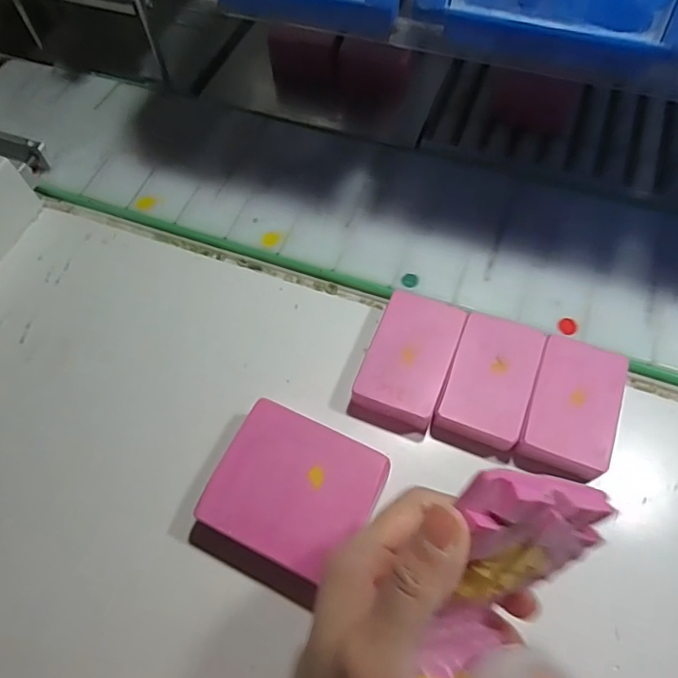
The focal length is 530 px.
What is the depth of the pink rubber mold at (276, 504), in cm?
26.7
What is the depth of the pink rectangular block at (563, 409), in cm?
28.0
